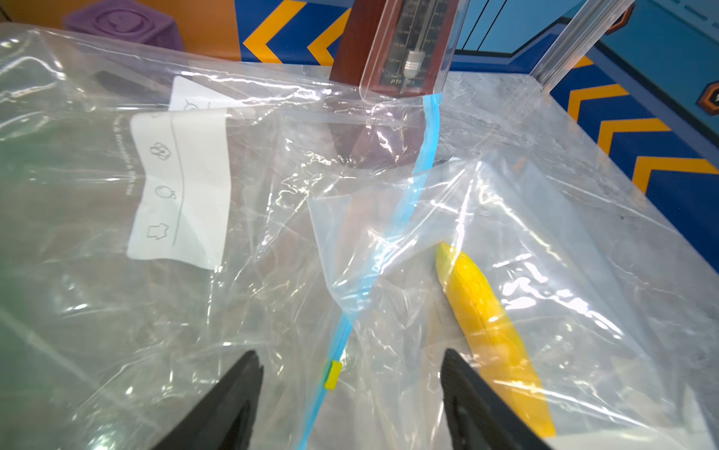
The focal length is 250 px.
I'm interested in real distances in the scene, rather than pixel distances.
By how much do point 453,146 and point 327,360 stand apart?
27.7 cm

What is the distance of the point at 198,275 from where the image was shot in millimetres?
176

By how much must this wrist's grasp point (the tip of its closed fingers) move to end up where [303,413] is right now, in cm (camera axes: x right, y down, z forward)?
(-3.0, 6.0, 5.9)

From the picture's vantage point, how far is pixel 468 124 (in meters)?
0.356

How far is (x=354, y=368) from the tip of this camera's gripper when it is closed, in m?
0.089

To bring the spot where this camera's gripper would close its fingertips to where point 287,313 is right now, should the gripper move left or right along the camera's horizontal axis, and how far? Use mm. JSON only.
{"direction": "left", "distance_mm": 46}

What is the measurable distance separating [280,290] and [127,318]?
3.59 inches

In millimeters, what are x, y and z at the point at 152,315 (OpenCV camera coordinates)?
(-126, 56, 159)

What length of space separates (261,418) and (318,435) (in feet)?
0.116

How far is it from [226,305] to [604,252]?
0.399 meters

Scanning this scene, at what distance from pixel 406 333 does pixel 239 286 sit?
12.7cm

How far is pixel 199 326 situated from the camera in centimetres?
16.2

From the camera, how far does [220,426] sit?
0.068m

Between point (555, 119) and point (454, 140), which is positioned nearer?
point (454, 140)

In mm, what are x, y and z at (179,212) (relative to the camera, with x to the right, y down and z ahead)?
(-104, -5, 151)

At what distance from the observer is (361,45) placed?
0.681 feet

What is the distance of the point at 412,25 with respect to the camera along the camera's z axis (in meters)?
0.189

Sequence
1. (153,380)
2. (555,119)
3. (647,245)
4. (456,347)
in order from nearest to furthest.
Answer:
(153,380) < (456,347) < (647,245) < (555,119)

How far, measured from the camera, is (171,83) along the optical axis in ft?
0.516

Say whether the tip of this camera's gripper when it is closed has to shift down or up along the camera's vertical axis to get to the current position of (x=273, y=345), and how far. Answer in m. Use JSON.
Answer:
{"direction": "down", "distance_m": 0.027}

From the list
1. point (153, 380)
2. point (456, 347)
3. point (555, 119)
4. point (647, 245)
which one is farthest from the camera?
point (555, 119)

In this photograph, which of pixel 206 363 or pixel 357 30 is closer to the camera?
pixel 206 363

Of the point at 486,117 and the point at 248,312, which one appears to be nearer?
the point at 248,312

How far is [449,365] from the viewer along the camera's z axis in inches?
3.47

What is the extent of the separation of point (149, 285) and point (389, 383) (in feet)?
0.566

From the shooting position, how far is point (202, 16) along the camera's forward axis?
0.935ft

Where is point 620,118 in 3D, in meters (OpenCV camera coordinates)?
(0.479, -0.170, 0.447)
